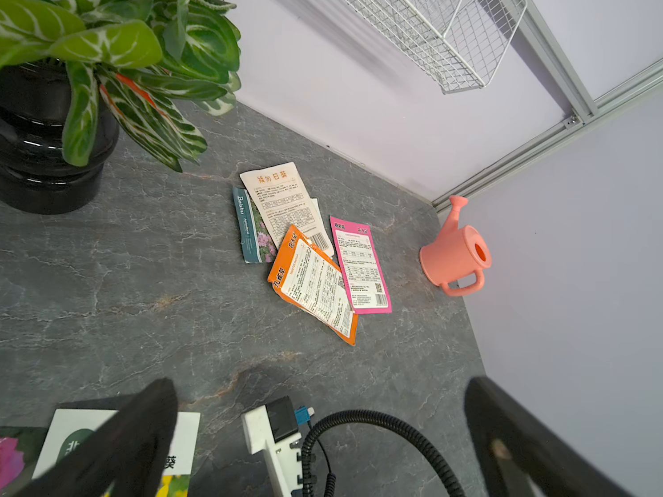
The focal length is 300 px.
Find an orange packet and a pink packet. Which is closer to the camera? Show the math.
Orange packet: pixel (306, 277), depth ≈ 45.9 cm
Pink packet: pixel (368, 294), depth ≈ 54.1 cm
Compare the depths: 45.9 < 54.1
Answer: orange packet
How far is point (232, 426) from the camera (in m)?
0.320
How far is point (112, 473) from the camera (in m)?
0.068
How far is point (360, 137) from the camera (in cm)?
67.5
